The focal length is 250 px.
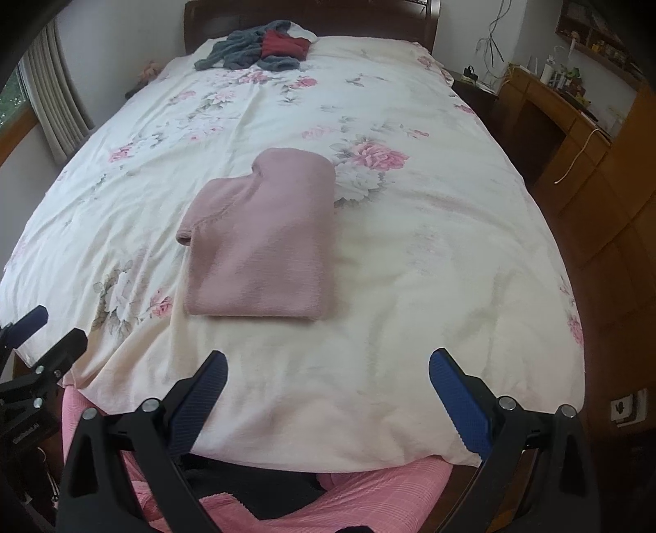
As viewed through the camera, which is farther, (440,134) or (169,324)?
(440,134)

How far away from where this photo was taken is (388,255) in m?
0.38

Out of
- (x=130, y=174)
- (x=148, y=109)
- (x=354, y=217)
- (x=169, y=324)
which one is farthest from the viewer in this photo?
(x=148, y=109)

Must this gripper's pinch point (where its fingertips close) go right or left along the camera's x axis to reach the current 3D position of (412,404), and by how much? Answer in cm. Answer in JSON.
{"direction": "right", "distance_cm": 10.5}

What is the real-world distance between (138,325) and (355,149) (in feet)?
1.80

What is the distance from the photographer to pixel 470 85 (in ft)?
3.70

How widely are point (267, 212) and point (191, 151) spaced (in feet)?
1.40

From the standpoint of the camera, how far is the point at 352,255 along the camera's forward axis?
375 millimetres

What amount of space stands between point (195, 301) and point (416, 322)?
0.982 feet

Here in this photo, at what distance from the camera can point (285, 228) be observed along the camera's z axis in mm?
313

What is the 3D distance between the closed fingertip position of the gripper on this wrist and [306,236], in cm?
20.4

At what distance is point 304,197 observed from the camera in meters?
0.33

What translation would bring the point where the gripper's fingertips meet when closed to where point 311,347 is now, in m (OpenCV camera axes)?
(-0.022, 0.051, 0.184)

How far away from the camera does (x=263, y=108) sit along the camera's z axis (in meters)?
0.65

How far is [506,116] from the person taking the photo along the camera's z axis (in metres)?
1.28

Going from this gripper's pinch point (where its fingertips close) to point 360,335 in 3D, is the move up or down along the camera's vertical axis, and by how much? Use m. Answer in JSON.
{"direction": "down", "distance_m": 0.036}

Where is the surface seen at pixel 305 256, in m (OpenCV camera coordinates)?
(-0.028, -0.027, 0.305)

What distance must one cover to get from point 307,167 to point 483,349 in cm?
37.4

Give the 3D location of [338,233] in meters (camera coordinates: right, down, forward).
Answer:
(0.015, -0.072, 0.394)

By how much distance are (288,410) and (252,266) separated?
0.18m

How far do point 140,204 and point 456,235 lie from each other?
66.1cm

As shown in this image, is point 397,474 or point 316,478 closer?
point 397,474

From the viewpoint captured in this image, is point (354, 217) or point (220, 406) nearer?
point (220, 406)

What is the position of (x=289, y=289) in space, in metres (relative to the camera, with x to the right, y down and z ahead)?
(-0.047, 0.012, 0.303)

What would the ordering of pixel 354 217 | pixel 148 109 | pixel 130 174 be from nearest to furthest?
pixel 354 217, pixel 130 174, pixel 148 109

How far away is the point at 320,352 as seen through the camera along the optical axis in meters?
0.31

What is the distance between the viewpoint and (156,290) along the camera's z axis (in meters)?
0.34
